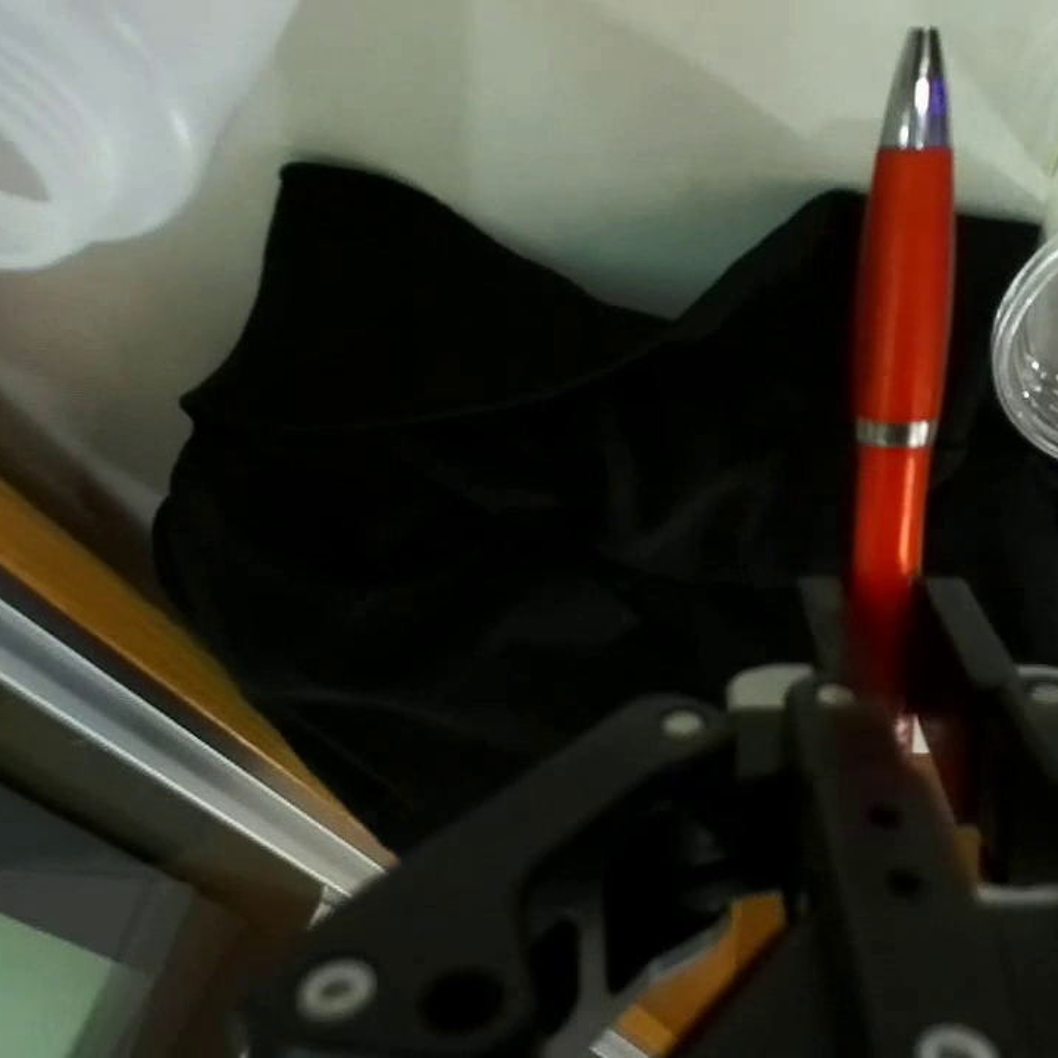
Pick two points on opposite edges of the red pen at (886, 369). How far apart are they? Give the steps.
Actual size ≈ 1.3 cm
Endpoints: (854, 367), (944, 373)
Size in pixels = √((944 − 854)² + (373 − 367)²) = 90 px
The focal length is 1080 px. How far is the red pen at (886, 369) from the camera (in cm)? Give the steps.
Depth = focal length × actual size / size in pixels = 1080 × 1.3 / 90 = 15.6 cm
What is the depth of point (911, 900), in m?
0.087
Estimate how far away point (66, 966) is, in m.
0.608
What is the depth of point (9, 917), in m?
0.574
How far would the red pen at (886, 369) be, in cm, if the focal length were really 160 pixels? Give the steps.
Depth = focal length × actual size / size in pixels = 160 × 1.3 / 90 = 2.3 cm
